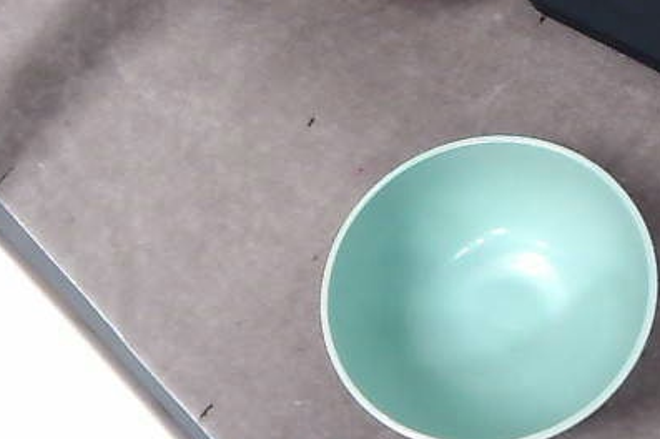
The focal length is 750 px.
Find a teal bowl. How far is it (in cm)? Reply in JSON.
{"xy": [487, 300], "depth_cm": 32.2}
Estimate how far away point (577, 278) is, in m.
0.302
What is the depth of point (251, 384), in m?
0.355
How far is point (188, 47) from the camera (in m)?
0.440
